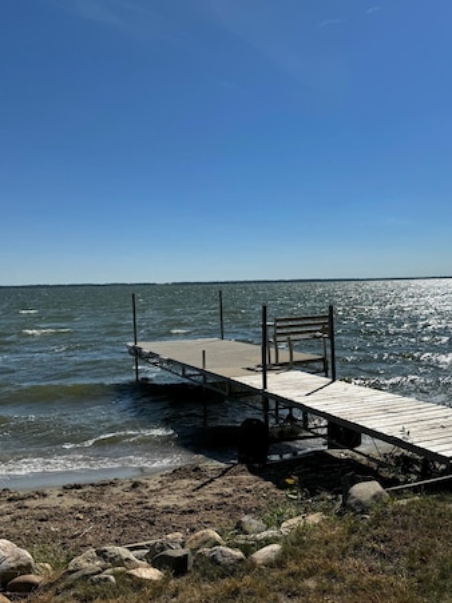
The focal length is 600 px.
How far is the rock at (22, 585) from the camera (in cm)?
523.4
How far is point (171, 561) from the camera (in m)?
5.164
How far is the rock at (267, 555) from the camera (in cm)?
511.7
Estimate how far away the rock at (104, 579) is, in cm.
498.0
